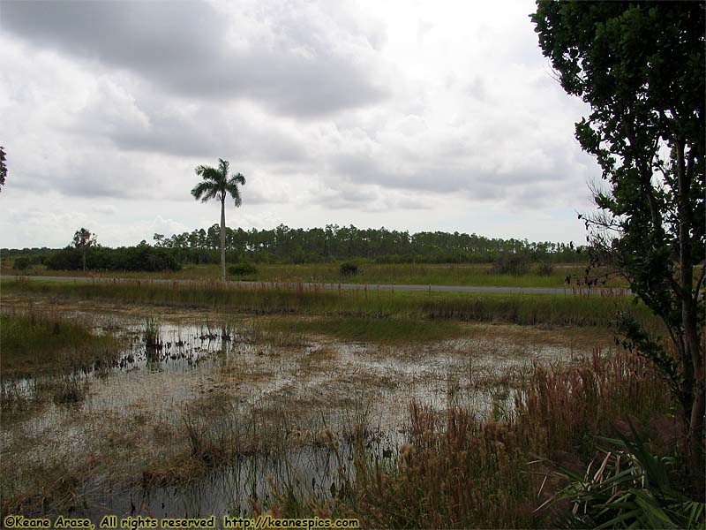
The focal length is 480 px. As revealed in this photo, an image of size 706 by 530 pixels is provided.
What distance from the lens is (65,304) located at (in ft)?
72.9

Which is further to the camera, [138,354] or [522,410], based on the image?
[138,354]

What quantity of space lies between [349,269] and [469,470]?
31.9 meters

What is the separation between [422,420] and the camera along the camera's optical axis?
4.59m

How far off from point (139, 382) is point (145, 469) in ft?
13.2

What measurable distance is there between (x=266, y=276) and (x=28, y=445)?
28.0 meters

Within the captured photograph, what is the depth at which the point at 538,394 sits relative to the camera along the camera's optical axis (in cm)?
558

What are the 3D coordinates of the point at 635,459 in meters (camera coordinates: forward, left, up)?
(3.40, -2.02, -1.39)

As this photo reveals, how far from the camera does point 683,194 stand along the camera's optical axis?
3.50 m

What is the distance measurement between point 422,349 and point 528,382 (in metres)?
3.50

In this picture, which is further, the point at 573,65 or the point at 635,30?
the point at 573,65

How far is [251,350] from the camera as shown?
1130cm

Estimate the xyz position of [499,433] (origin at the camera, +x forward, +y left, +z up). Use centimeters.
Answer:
(400, -123, -141)

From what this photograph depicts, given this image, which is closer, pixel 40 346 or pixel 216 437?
pixel 216 437

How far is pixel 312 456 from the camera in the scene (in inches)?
205

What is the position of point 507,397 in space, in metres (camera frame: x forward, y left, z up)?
(7.07, -2.30, -1.96)

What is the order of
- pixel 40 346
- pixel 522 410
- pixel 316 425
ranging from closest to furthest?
1. pixel 522 410
2. pixel 316 425
3. pixel 40 346

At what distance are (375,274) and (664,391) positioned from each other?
28.6m

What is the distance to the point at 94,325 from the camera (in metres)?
15.2

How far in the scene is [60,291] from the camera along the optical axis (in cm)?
2681

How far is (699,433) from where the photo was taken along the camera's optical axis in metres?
3.54

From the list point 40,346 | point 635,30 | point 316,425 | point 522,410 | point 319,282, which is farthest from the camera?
point 319,282

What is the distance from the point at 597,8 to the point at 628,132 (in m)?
0.94
